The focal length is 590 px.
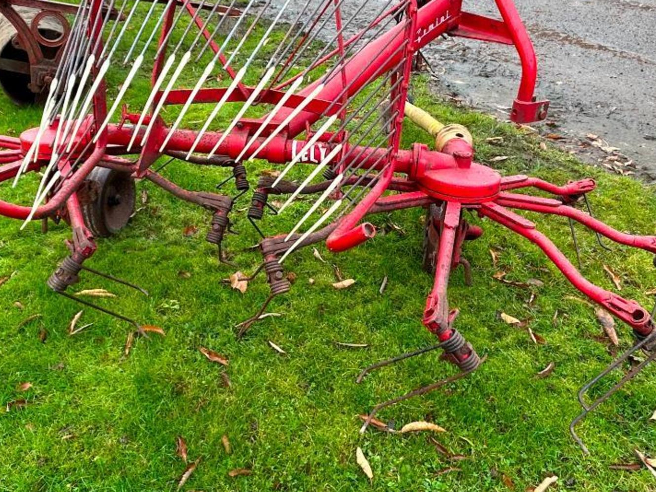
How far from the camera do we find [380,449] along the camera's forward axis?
8.77 feet

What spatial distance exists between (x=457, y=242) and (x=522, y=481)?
113 cm

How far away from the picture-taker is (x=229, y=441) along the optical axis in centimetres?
265

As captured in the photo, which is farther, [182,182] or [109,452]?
[182,182]

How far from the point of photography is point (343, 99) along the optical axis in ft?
8.86

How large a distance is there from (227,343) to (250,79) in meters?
3.38

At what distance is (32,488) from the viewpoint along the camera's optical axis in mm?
2415

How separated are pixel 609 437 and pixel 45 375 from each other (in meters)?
2.68

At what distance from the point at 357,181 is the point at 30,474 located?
6.38 feet

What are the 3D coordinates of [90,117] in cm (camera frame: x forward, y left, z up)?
(271, 111, 60)

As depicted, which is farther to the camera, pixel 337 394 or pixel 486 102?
pixel 486 102

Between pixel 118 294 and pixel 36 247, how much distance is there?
2.60 ft

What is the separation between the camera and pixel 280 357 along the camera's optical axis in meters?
3.07

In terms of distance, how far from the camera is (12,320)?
124 inches

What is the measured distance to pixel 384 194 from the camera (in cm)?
385

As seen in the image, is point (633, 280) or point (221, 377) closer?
point (221, 377)

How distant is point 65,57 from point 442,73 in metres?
4.60

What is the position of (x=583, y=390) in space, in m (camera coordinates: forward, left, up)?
(2.47, -1.03, -0.58)

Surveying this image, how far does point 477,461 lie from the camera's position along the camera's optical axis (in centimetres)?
265

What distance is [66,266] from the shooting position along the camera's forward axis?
2494mm

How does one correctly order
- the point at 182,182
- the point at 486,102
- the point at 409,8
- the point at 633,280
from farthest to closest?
1. the point at 486,102
2. the point at 182,182
3. the point at 633,280
4. the point at 409,8

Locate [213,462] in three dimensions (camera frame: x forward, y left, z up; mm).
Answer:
(2573, 495, -933)

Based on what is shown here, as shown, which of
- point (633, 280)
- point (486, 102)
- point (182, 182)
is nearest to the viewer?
point (633, 280)
